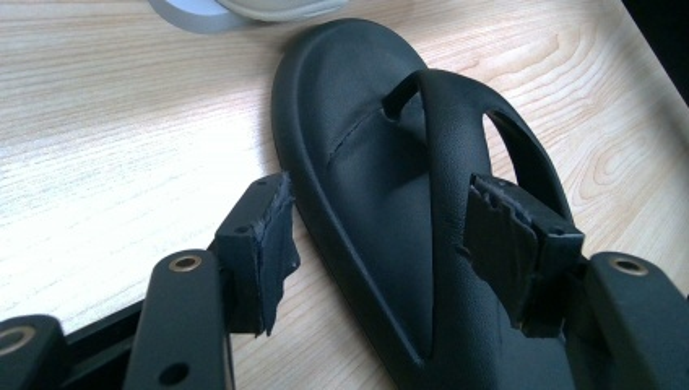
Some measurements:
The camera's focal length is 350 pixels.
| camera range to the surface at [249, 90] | 0.18 m |
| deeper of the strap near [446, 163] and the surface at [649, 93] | the surface at [649, 93] |
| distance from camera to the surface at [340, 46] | 0.18 m |
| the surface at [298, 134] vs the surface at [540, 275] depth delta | 0.08 m |
